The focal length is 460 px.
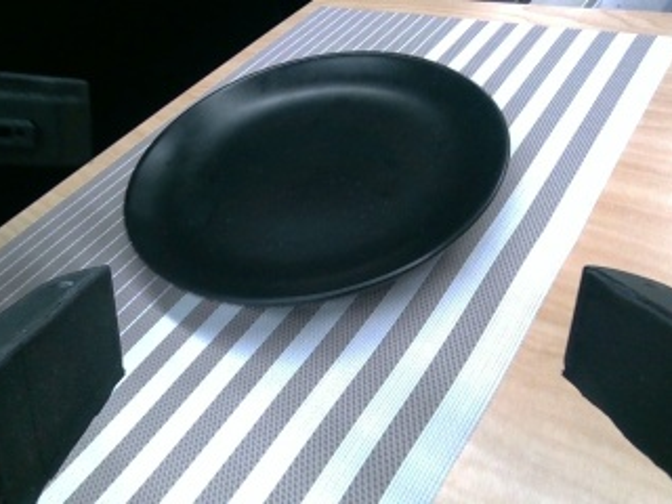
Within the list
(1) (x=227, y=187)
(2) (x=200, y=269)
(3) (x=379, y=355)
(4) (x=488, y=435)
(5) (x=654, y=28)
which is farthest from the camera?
(5) (x=654, y=28)

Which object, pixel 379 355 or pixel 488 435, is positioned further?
pixel 379 355

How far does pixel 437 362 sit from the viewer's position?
0.622 feet

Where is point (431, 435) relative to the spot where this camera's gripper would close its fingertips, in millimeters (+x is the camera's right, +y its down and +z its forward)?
(35, 61, 59)

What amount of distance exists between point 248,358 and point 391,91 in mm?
194

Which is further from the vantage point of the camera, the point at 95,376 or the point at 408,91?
the point at 408,91

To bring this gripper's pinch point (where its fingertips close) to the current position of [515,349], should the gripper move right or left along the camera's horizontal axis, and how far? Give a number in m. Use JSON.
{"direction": "right", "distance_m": 0.071}

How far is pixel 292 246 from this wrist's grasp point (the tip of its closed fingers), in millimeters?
126

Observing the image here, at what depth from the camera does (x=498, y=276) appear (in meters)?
0.21

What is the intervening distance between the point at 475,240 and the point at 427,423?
9.5 centimetres

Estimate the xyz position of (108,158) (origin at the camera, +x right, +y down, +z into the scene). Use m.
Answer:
(-0.176, -0.072, 0.339)

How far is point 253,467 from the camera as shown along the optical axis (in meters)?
0.17

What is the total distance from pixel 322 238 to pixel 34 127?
13.5 cm

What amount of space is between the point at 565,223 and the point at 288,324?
14.1 cm

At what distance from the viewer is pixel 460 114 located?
263mm

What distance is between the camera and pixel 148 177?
0.888ft

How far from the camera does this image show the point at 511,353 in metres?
0.19

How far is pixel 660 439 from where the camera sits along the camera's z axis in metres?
0.07

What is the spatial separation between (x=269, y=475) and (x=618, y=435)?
0.12 meters

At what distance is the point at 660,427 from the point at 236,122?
29.1 centimetres

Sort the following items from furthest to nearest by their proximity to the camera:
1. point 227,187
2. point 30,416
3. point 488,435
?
point 227,187 > point 488,435 > point 30,416

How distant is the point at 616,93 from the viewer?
0.931ft

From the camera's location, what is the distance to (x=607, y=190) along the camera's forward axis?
23.5 centimetres

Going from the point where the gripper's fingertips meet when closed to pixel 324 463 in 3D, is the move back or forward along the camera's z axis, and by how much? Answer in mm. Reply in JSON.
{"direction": "forward", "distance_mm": 58}

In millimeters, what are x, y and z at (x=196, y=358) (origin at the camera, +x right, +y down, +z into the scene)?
(-65, 50, 209)

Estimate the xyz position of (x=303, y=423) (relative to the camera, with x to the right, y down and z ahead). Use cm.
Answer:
(-1.3, 6.8, 18.1)

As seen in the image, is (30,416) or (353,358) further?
(353,358)
